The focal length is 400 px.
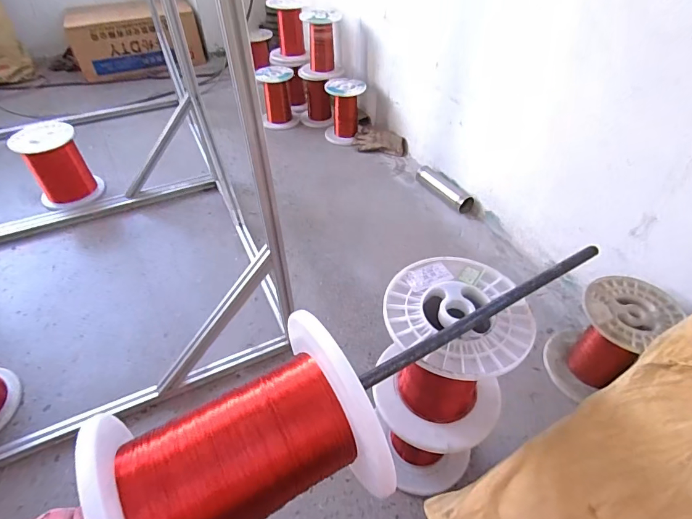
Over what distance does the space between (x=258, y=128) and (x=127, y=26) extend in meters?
2.110

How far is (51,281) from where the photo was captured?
1.192 meters

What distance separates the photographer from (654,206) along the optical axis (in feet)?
2.841

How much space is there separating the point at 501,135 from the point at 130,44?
209.7 centimetres

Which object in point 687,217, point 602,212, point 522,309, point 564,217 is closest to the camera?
point 522,309

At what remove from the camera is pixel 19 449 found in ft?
2.807

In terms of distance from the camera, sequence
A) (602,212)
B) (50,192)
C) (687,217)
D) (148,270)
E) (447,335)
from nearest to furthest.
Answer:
(447,335) → (687,217) → (602,212) → (148,270) → (50,192)

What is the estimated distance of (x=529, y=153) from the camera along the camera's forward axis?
1.119 meters

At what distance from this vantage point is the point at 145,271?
1243 mm

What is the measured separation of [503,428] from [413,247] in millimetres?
585

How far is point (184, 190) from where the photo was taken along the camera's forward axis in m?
1.492

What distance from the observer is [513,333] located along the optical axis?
0.533m

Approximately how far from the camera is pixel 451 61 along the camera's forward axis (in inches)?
50.68

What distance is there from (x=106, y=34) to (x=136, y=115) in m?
0.601

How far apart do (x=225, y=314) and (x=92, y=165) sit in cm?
114.4

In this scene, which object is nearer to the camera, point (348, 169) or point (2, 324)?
point (2, 324)

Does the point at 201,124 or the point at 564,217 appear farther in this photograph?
the point at 201,124

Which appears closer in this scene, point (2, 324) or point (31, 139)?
point (2, 324)

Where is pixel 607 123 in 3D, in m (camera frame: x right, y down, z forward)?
(0.587, -0.306, 0.908)

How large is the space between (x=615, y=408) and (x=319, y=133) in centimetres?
158.0

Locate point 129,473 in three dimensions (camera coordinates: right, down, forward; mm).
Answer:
(-189, 187, 353)

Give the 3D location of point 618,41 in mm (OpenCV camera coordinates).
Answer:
(563, -451, 835)

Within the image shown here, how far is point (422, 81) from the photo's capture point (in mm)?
1434
